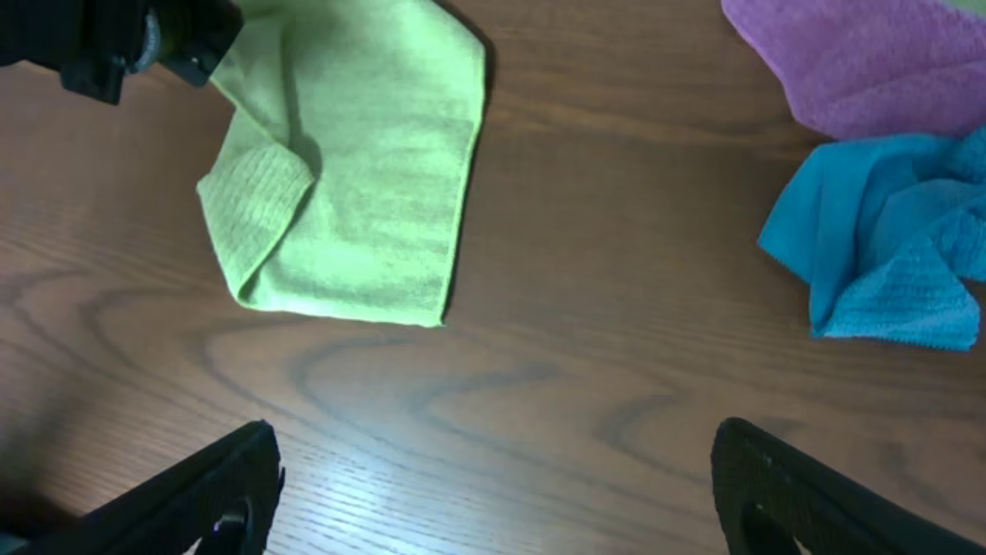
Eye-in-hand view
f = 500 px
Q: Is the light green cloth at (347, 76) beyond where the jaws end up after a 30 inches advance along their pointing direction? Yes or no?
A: no
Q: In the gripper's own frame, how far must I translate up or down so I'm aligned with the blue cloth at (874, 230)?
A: 1.0 inches down
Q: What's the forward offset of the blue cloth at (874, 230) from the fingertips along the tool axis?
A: 8.1 inches
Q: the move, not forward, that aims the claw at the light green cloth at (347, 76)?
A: 5.0 inches to the left, then 1.9 inches up
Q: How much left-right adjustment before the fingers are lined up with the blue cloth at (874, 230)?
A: 8.9 inches to the right
